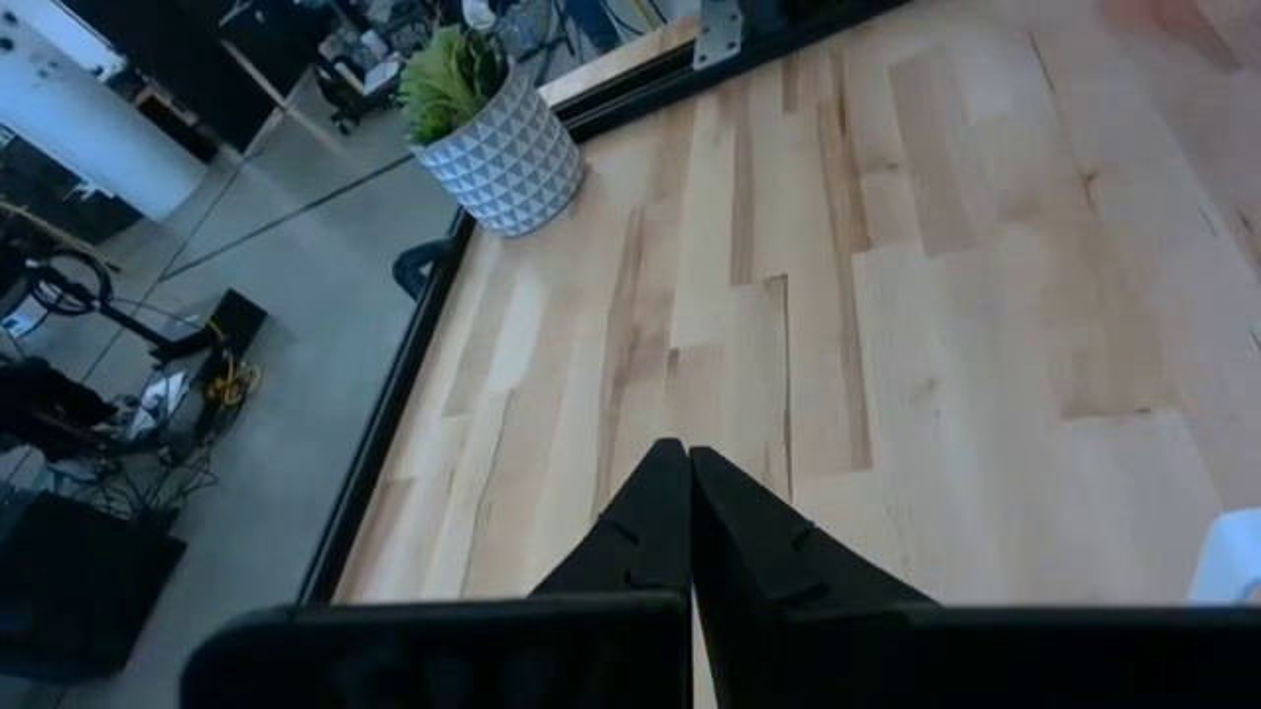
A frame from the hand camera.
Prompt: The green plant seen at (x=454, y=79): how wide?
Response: 7.8cm

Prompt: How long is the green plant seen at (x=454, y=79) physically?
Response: 11.0cm

